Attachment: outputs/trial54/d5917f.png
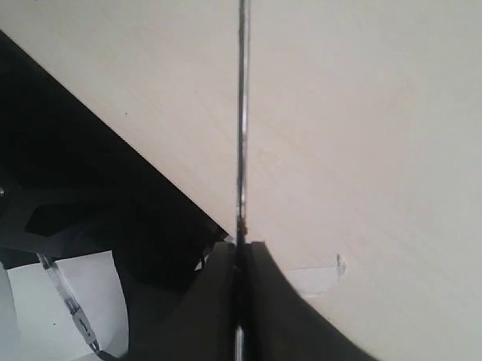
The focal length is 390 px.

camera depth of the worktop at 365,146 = 8.7 inches
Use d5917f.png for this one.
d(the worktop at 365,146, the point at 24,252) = 15.2 inches
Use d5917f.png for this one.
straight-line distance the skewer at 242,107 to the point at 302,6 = 2.6 inches
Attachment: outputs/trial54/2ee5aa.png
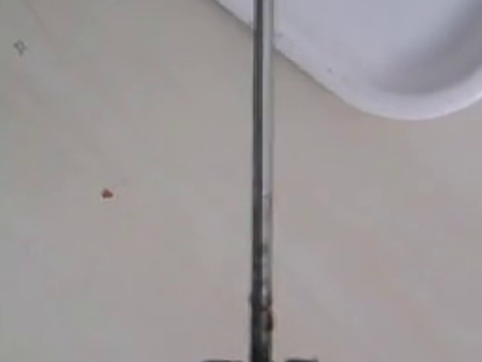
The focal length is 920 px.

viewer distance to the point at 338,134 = 10.0 inches
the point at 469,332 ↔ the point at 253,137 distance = 3.1 inches
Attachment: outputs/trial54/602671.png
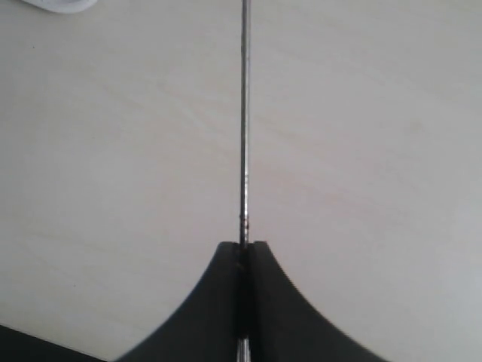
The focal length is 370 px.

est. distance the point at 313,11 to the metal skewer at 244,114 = 3.5 inches
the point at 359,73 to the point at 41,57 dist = 9.2 inches
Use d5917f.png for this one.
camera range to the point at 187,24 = 9.2 inches
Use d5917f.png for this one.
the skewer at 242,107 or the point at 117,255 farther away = The point at 117,255
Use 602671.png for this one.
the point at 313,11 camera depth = 10.8 inches
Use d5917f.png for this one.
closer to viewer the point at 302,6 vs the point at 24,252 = The point at 302,6
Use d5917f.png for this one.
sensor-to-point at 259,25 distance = 8.7 inches
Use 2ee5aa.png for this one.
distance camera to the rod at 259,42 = 10.2 inches
